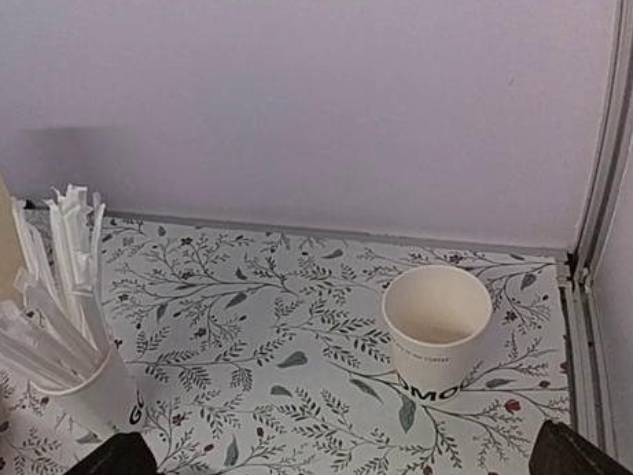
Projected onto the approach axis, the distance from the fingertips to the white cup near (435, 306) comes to 268 mm.
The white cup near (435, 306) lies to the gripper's right.
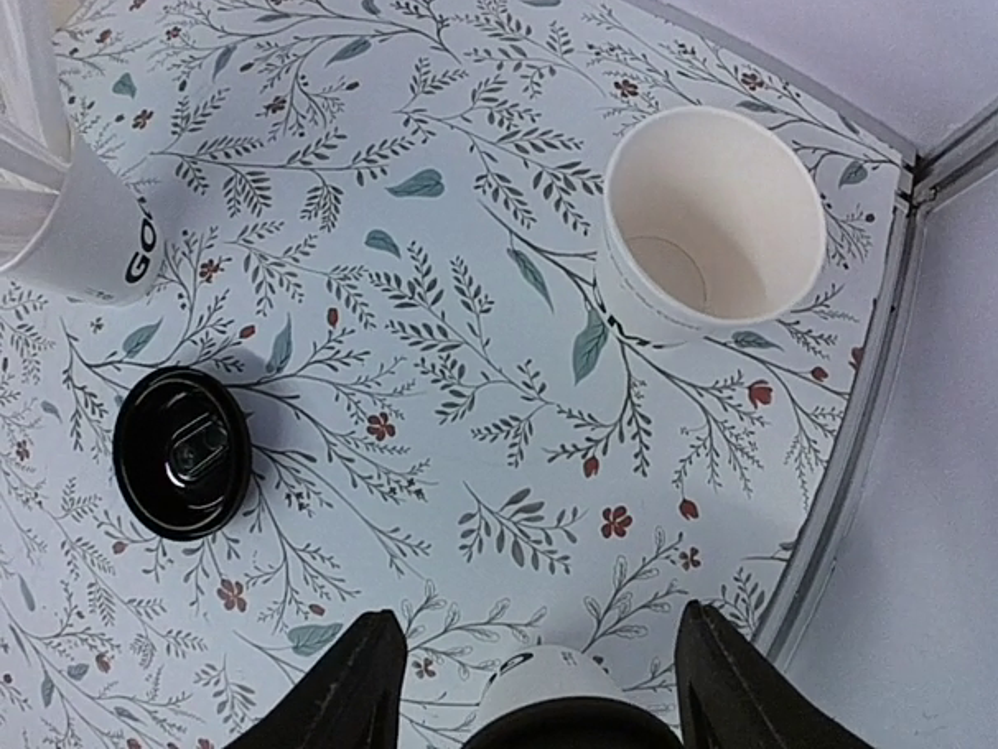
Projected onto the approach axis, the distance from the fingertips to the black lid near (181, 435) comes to 154 mm.
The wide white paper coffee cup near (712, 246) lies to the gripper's right.
